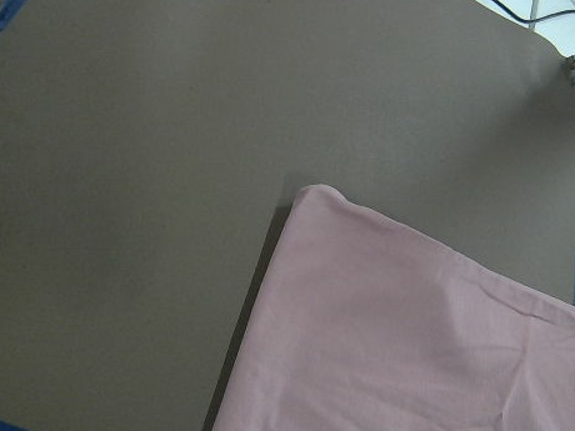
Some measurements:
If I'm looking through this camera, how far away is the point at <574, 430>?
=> around 360 millimetres
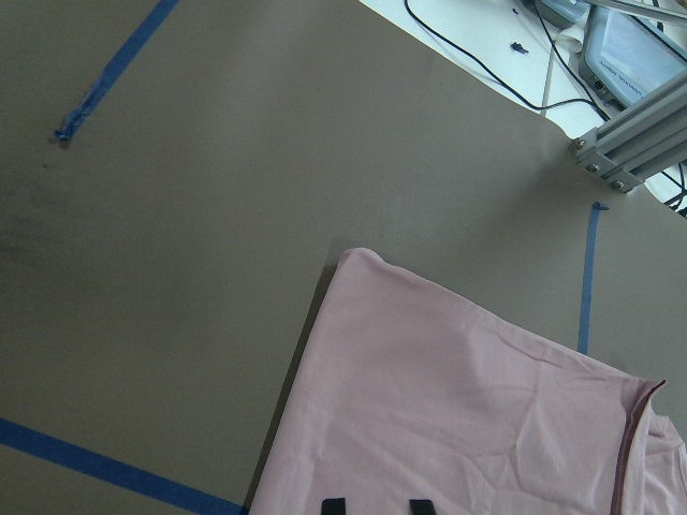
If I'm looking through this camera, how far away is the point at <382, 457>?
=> around 300 millimetres
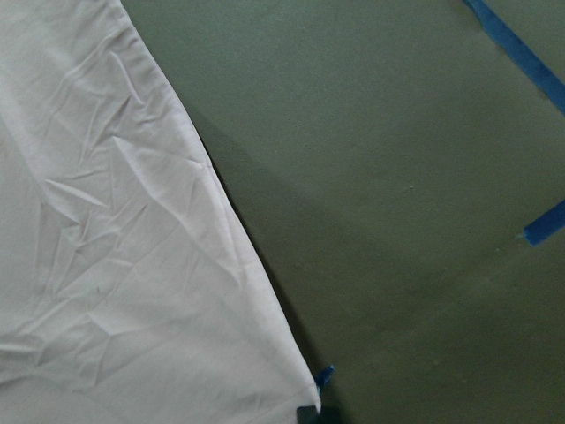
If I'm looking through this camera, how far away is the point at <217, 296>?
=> around 240 millimetres
